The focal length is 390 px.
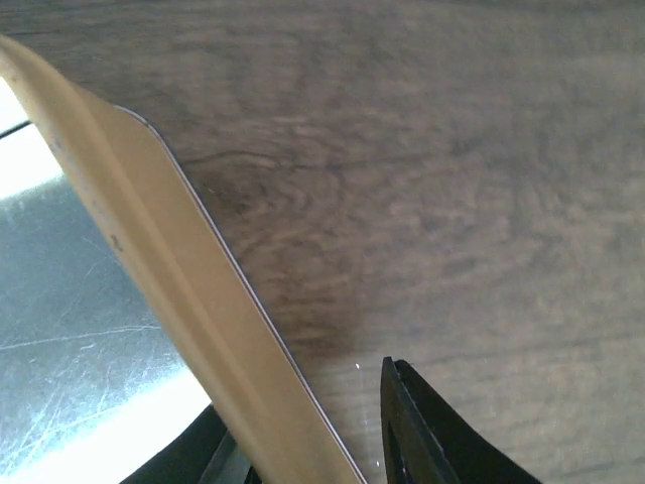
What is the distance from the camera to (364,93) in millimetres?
108

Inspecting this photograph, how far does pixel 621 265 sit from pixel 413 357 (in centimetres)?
7.2

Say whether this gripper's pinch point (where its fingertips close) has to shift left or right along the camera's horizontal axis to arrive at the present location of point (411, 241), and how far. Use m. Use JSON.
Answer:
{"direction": "right", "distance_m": 0.025}

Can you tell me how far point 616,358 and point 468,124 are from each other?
0.089 m

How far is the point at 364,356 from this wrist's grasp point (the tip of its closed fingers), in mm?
23

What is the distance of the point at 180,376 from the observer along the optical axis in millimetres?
109

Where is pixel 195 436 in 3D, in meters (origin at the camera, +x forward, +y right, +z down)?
(0.060, -0.019, 0.030)

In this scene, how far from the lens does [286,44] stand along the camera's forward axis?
0.344 ft

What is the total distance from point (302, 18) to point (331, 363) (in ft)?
0.315

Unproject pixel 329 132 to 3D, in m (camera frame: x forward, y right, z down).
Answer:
(0.108, 0.002, -0.030)

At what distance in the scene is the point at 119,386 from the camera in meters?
0.111

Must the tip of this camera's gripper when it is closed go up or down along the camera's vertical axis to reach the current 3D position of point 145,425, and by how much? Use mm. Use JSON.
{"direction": "down", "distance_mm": 18}

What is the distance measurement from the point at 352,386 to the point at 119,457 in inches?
2.75

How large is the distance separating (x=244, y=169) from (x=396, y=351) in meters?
0.068

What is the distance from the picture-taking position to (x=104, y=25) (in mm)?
100

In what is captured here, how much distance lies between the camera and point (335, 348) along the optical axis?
114mm

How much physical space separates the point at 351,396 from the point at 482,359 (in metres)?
0.042

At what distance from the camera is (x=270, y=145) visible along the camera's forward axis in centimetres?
10.7

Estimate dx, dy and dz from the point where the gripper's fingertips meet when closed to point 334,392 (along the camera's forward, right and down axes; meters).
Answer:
(0.021, 0.002, 0.010)

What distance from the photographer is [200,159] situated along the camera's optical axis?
105 mm

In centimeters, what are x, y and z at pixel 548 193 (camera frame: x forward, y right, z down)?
(11.7, 6.8, -1.5)

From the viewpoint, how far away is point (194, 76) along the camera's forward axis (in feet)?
0.339
